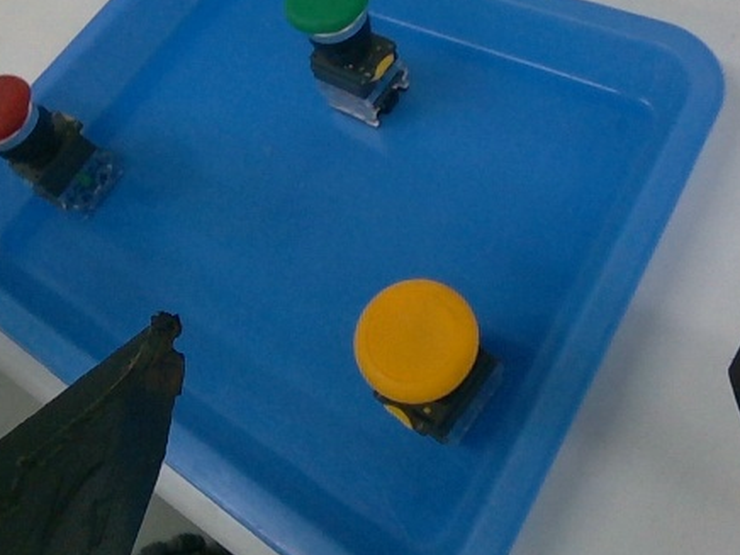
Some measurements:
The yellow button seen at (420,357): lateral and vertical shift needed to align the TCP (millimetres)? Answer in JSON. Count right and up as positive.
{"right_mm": -3, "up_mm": -76}

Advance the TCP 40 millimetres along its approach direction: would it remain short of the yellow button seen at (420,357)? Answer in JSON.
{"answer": true}

